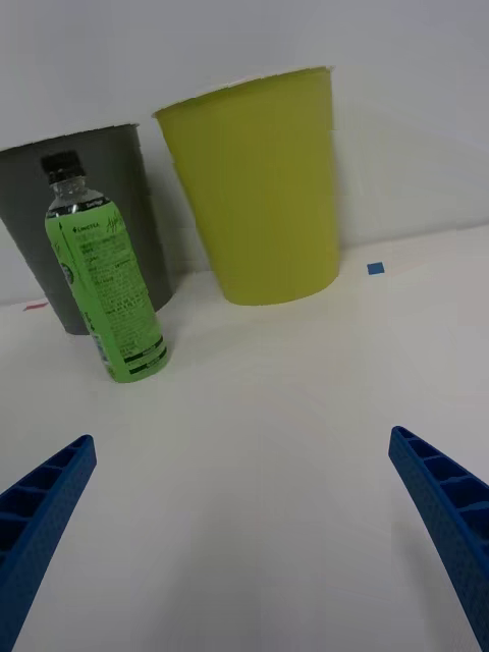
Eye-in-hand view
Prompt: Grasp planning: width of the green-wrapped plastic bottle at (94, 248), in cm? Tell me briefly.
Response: The green-wrapped plastic bottle at (94, 248) is roughly 6.2 cm across.

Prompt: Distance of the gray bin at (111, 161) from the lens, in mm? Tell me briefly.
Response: The gray bin at (111, 161) has a depth from the camera of 443 mm.

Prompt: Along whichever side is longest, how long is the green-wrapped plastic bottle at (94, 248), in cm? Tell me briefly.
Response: From one end to the other, the green-wrapped plastic bottle at (94, 248) is roughly 20.4 cm.

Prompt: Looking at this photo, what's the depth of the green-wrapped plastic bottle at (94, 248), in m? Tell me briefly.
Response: From the lens, the green-wrapped plastic bottle at (94, 248) is about 0.328 m away.

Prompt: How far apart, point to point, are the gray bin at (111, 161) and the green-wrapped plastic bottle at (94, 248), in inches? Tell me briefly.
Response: The gray bin at (111, 161) and the green-wrapped plastic bottle at (94, 248) are 6.6 in apart.

